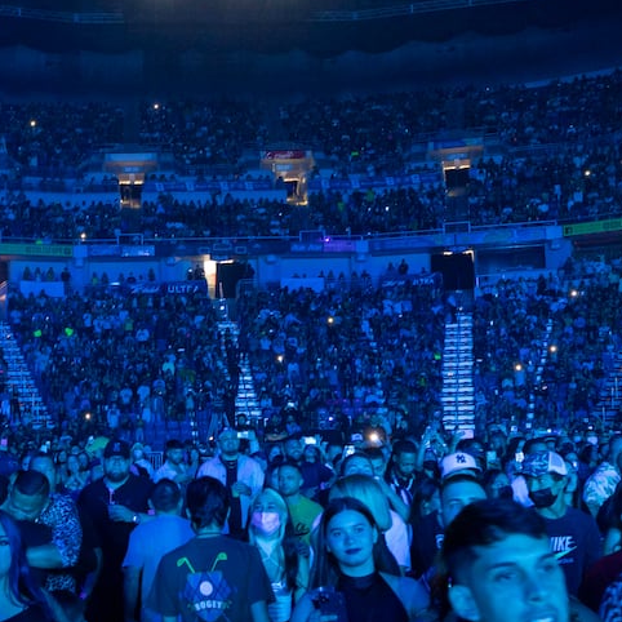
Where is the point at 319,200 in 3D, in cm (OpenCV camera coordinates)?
(30, -426, 3604)

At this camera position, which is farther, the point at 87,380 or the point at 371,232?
the point at 371,232

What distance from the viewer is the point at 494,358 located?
2835cm

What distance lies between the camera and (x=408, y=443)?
912 centimetres

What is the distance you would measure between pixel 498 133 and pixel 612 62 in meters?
5.65

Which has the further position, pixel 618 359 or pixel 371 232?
pixel 371 232

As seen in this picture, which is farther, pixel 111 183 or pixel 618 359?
pixel 111 183

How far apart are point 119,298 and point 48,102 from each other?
12.1 m

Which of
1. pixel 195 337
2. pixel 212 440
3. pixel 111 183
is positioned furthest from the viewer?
pixel 111 183

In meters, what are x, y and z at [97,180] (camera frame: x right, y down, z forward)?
(-8.55, -5.21, 36.80)

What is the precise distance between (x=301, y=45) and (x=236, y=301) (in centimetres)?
1314

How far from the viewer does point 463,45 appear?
39.4 metres

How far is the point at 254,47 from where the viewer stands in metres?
39.6

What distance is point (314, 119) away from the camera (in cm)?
3880

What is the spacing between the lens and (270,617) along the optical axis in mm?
4409

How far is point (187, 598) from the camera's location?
4374 millimetres

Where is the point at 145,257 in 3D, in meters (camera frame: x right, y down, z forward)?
(-6.23, -1.99, 34.44)

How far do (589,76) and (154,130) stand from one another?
17776 millimetres

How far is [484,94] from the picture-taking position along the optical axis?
3812 cm

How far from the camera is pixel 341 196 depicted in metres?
36.1

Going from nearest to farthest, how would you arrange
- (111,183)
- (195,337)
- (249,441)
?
(249,441), (195,337), (111,183)

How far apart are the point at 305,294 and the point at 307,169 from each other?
7.54 metres

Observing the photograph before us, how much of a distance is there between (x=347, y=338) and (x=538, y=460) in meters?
21.7
